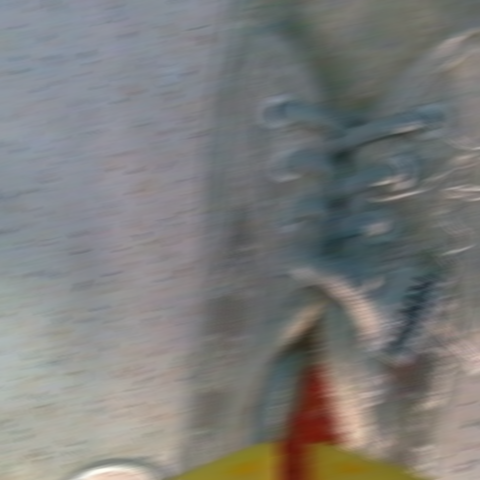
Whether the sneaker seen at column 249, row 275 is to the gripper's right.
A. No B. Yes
A
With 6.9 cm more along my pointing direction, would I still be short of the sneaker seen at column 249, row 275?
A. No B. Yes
A
